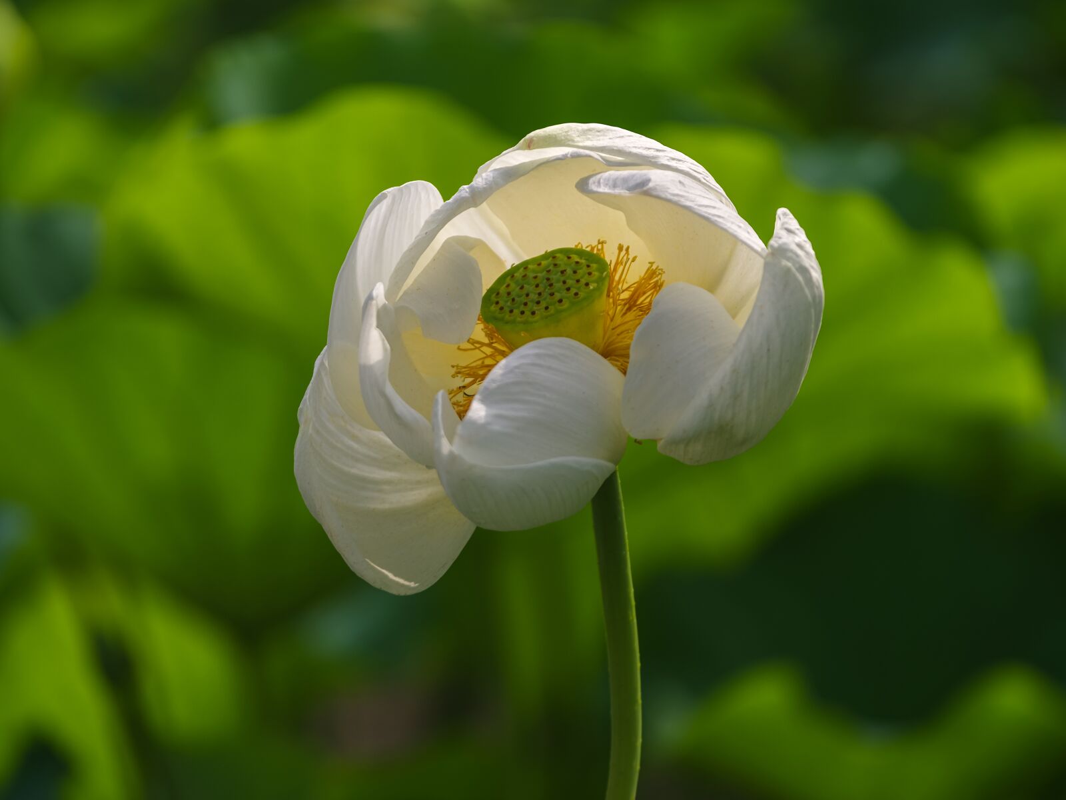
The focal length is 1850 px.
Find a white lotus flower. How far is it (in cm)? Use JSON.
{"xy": [538, 377], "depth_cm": 50.9}
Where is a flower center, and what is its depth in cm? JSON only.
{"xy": [559, 309], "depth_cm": 54.0}
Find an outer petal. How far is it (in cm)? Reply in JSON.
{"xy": [757, 357], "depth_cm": 49.4}
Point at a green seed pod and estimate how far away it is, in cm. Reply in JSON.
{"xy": [550, 298], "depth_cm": 54.3}
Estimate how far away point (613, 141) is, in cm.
54.1
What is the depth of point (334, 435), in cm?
52.7
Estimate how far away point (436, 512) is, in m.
0.534
